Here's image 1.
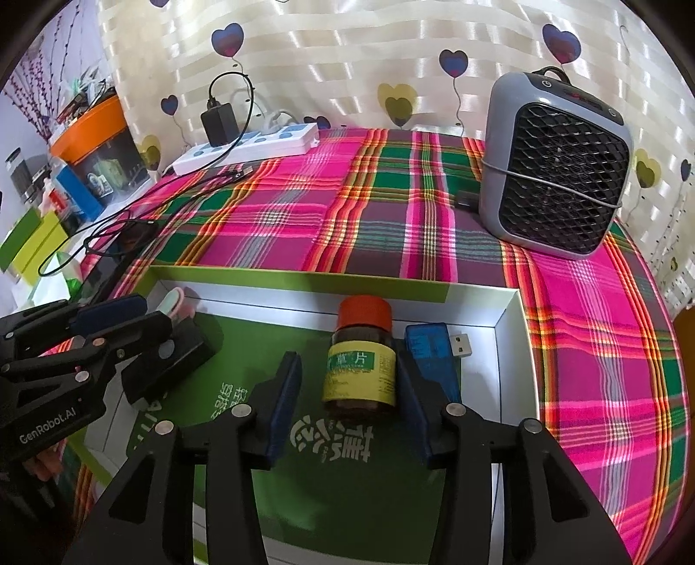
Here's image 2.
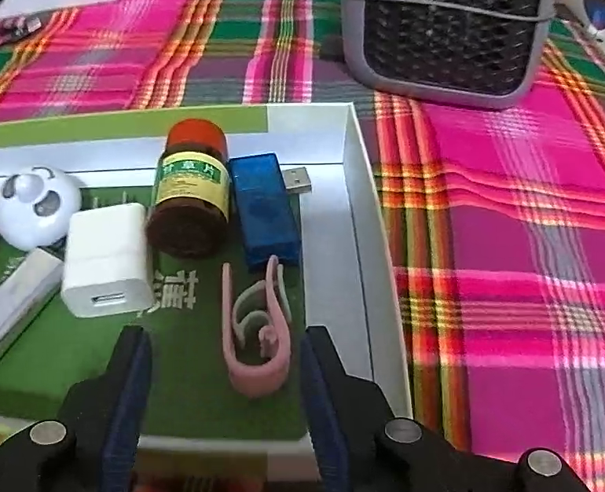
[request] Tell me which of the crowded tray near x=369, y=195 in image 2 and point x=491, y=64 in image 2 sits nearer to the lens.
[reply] crowded tray near x=369, y=195 in image 2
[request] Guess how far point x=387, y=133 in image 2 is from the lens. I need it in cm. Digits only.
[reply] 25
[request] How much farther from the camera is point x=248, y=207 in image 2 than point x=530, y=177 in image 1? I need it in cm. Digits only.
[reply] 6
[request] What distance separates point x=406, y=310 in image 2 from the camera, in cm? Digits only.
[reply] 18
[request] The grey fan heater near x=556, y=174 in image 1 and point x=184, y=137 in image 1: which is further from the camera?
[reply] point x=184, y=137 in image 1
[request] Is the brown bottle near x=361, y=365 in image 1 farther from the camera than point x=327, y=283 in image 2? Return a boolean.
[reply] false
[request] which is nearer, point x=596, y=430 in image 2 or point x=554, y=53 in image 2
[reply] point x=596, y=430 in image 2
